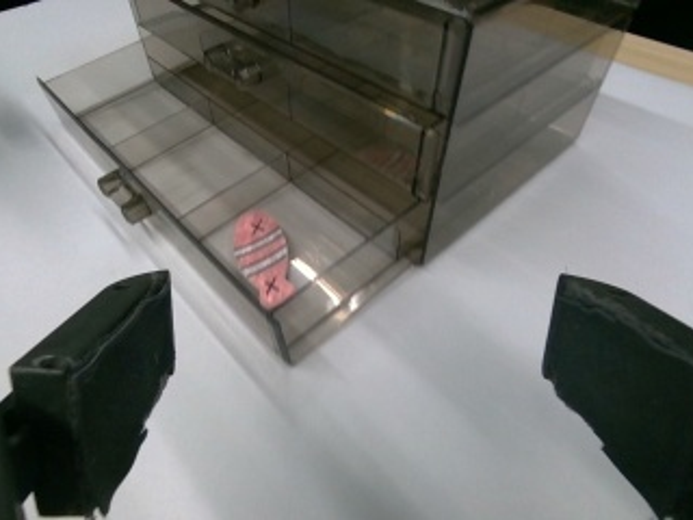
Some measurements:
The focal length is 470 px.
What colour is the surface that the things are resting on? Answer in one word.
White

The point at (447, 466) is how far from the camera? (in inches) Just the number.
6.0

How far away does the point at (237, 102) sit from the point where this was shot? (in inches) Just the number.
9.9

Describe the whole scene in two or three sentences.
A translucent, smoky grey drawer unit stands on a white surface with its bottom drawer pulled open. Inside the drawer is a pink, fish-shaped item with pale stripes and dark X-shaped marks. Two black gripper fingers reach in from the left and right sides of the view.

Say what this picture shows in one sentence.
A pink fish-shaped item with pale stripes lies in the open bottom drawer of a see-through grey organiser, with two dark gripper fingers in the foreground.

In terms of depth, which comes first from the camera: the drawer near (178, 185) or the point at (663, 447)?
point at (663, 447)

